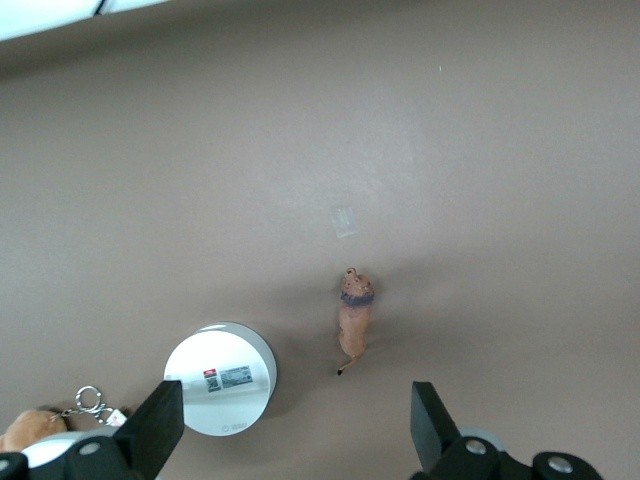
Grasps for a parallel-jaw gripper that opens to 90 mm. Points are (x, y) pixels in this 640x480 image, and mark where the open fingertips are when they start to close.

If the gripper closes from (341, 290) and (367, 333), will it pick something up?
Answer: No

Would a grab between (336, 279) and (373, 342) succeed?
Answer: No

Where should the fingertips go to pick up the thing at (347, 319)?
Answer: [[329, 308], [380, 314]]

